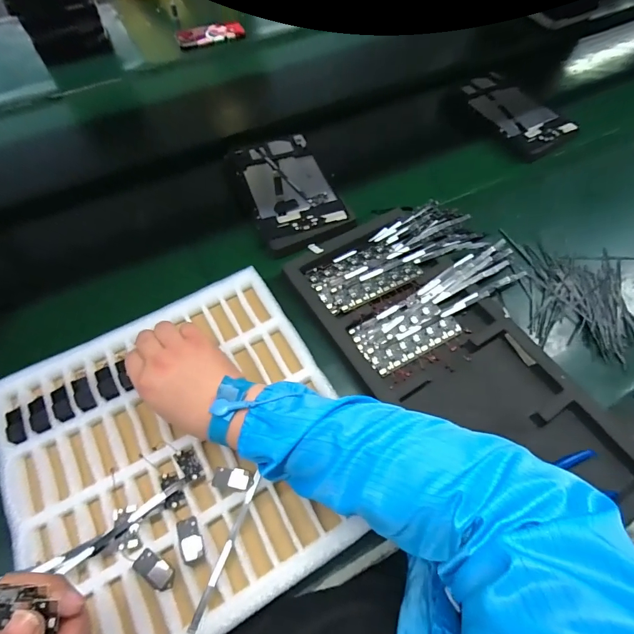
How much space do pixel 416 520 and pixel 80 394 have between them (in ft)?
1.279

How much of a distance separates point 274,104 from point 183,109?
42.7cm

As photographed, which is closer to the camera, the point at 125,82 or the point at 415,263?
the point at 415,263

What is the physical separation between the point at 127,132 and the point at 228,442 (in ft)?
3.588

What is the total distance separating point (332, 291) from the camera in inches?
21.51

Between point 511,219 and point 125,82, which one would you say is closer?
point 511,219

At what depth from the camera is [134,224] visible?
1.263m

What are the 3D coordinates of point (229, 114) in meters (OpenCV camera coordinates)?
(-0.312, -0.720, 1.365)

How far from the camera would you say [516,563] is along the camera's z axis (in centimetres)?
21.6

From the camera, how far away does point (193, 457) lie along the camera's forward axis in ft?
1.347

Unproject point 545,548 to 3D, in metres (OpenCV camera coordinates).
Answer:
(0.133, 0.134, 0.223)

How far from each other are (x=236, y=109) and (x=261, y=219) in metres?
0.973

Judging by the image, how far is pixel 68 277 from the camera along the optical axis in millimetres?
1133

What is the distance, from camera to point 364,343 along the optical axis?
514mm

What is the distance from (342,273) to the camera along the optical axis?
1.839ft

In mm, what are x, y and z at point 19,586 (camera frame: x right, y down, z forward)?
(-167, 152, 217)

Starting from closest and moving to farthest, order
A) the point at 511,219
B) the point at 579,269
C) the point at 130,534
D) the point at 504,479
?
the point at 504,479, the point at 130,534, the point at 579,269, the point at 511,219

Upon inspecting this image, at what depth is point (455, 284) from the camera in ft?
1.794

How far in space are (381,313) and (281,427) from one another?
0.266 meters

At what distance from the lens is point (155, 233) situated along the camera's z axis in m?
1.316

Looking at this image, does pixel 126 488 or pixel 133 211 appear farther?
pixel 133 211

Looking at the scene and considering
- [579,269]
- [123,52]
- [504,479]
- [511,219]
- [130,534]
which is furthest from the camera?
[123,52]

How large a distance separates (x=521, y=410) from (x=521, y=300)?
0.169m
